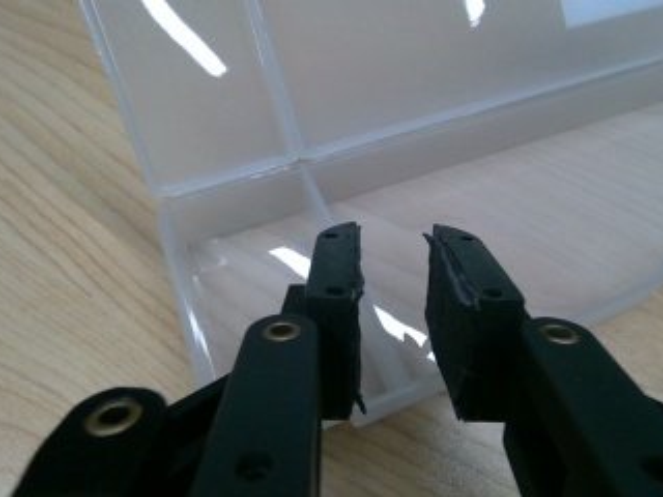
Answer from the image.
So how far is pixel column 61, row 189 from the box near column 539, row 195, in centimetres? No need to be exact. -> 16 centimetres.
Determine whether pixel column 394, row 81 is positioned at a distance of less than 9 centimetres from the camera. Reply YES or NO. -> NO.
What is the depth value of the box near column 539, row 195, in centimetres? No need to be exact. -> 15 centimetres.
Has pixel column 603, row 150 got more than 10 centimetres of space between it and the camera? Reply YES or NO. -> YES.
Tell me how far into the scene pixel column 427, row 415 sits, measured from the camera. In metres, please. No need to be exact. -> 0.11 metres.
